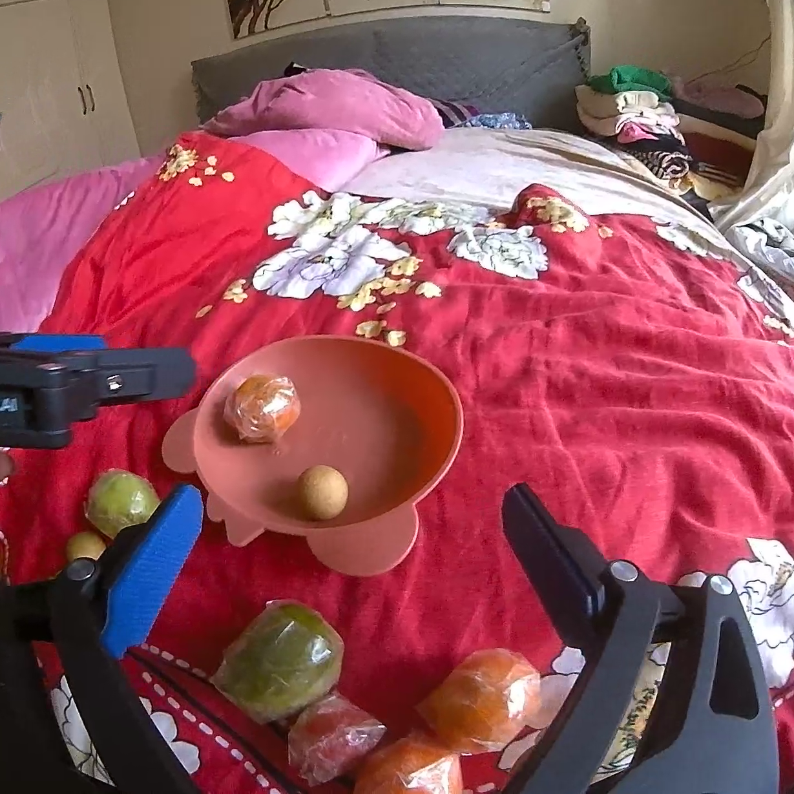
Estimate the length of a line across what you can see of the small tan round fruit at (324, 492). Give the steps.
Actual size ≈ 2.4 cm
Endpoints: (298, 492), (348, 492)
Apparent size = 348 − 298 = 50 px
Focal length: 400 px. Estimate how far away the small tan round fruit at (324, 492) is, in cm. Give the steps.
Distance = focal length × actual size ÷ apparent size = 400 × 2.4 ÷ 50 = 19.2 cm
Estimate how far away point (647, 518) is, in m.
0.14
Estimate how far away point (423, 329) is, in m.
0.28
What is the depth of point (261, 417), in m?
0.21
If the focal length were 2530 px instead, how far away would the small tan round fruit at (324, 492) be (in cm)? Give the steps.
Distance = focal length × actual size ÷ apparent size = 2530 × 2.4 ÷ 50 = 121.4 cm
